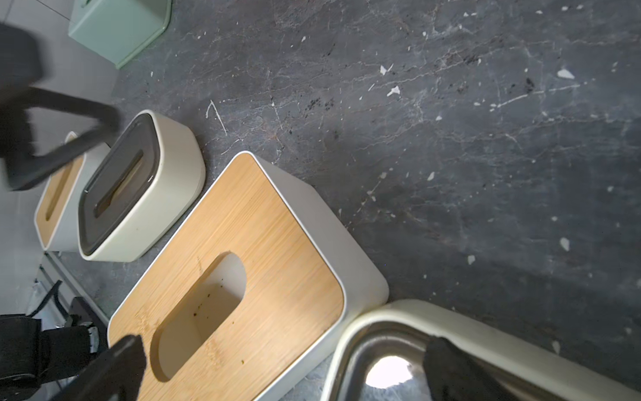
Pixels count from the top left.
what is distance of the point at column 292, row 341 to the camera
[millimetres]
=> about 163 millimetres
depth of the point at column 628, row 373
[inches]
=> about 7.0 inches
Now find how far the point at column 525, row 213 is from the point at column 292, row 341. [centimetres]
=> about 16.9 centimetres
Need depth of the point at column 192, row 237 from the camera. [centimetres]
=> about 21.6 centimetres
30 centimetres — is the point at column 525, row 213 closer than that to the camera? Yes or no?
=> yes
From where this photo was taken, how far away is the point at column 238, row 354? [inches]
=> about 7.0 inches
